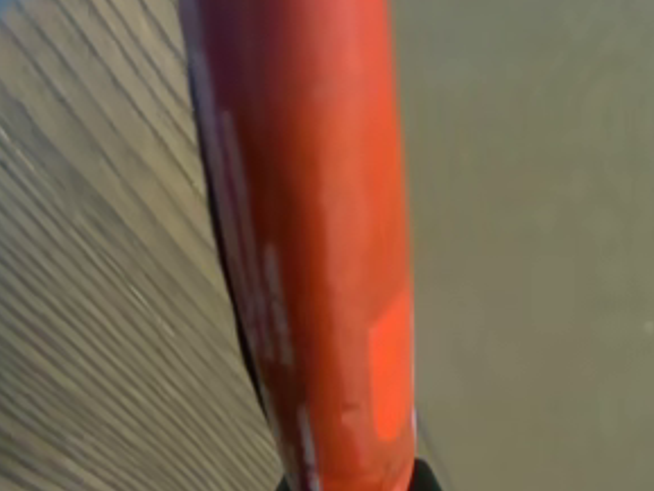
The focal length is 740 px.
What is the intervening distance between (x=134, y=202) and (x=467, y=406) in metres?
0.233

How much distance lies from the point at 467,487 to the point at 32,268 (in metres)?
0.344

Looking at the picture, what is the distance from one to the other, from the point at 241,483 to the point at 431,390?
6.52 inches

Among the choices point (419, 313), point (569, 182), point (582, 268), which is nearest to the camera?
point (569, 182)

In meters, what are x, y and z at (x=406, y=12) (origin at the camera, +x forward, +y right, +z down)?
(0.193, 0.021, -0.062)

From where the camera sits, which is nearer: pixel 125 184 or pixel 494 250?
pixel 125 184

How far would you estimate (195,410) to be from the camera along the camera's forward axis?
177mm

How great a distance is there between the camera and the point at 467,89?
0.680 ft

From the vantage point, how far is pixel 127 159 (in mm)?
157

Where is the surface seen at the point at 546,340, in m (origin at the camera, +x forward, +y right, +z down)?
(0.291, 0.088, 0.038)

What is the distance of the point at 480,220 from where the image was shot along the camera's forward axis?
24.7 cm

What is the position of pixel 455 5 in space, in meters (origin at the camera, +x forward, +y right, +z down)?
(0.188, 0.034, -0.062)

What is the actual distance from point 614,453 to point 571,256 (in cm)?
15.0

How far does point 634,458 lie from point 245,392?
238 millimetres

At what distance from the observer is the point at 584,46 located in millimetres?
187

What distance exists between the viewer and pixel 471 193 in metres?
0.239

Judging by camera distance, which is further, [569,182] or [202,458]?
[569,182]

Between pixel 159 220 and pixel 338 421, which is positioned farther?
pixel 159 220

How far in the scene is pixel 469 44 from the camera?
7.71 inches

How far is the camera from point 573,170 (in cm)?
22.0

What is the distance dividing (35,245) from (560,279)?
18.6 centimetres

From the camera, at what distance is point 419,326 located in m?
0.305

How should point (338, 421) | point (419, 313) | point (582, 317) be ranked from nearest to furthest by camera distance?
point (338, 421) → point (582, 317) → point (419, 313)
